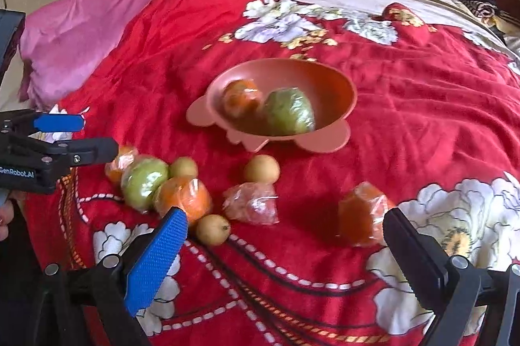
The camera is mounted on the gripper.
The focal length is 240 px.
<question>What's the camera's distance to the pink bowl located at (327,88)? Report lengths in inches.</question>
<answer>10.2 in</answer>
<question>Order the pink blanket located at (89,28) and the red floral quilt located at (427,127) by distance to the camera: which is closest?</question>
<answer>the red floral quilt</answer>
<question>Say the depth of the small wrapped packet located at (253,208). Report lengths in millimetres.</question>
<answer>157 mm</answer>
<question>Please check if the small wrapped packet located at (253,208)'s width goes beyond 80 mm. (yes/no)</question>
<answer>no</answer>
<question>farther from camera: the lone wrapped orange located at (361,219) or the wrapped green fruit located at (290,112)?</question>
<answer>the wrapped green fruit</answer>
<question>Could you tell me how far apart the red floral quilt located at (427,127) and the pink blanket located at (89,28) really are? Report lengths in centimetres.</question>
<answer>59.7 cm</answer>
